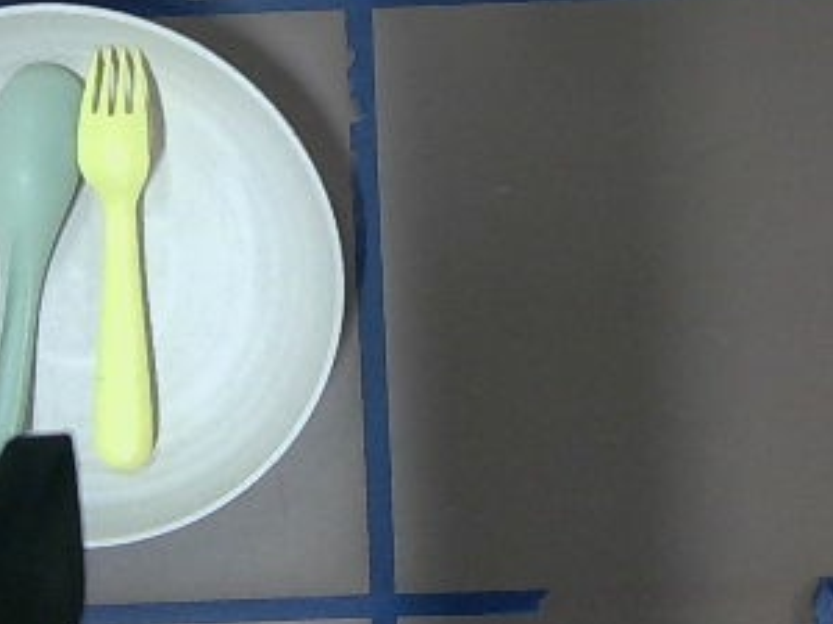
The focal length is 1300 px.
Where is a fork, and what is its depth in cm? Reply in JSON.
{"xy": [118, 87], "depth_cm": 45.4}
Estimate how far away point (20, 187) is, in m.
0.456
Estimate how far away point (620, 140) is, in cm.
47.0
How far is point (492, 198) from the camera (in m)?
0.475
